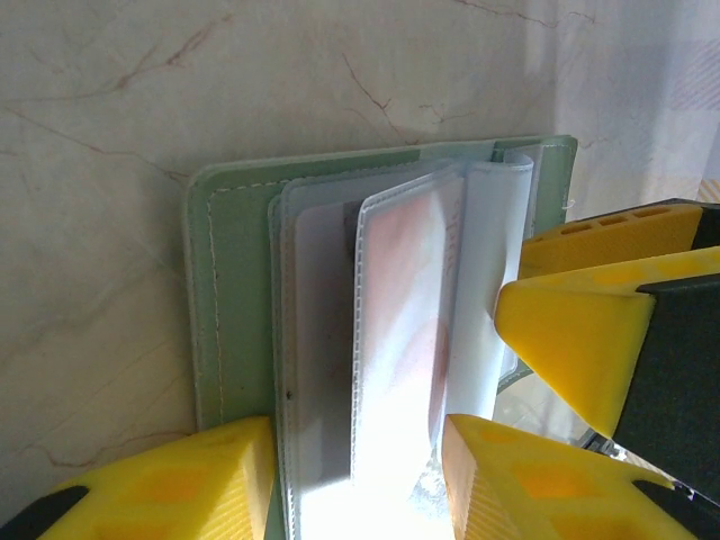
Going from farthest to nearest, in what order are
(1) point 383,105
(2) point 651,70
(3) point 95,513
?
(2) point 651,70 > (1) point 383,105 > (3) point 95,513

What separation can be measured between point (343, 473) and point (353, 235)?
59mm

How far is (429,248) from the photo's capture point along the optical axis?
108mm

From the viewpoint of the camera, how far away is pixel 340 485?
10.8cm

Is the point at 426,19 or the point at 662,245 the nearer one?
the point at 426,19

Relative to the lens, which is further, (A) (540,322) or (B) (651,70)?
(B) (651,70)

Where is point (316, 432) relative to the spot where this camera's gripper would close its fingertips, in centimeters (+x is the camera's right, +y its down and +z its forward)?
(-0.9, 0.0, 0.4)

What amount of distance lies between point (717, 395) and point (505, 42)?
10.6 centimetres

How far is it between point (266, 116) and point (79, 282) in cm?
4.1

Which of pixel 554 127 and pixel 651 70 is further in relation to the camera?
pixel 651 70

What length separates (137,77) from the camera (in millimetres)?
62

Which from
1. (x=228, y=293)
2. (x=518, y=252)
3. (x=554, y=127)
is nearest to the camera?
(x=228, y=293)

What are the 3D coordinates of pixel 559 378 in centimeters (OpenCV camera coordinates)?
(5.0, 2.6, 10.7)

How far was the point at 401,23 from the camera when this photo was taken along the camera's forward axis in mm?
97

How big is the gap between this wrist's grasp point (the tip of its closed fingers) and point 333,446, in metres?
0.012

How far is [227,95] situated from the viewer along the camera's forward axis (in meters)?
0.073

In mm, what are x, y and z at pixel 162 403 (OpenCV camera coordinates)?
(-34, 24, 78)

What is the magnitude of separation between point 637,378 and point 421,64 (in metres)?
0.086

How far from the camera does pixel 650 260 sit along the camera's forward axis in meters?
0.105

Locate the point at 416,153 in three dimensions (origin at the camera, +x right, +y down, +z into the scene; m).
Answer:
(0.015, -0.028, 0.107)

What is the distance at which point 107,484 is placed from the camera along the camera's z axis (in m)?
0.064

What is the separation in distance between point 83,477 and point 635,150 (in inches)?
12.43

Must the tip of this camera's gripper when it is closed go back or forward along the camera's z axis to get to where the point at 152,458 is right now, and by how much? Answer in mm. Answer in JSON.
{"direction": "back", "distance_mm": 21}

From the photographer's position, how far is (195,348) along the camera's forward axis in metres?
0.079

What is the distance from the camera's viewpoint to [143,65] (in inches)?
2.46

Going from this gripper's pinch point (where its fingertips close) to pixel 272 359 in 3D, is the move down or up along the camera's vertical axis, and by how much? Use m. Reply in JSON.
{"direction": "up", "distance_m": 0.018}

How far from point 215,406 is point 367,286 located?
3.8 centimetres
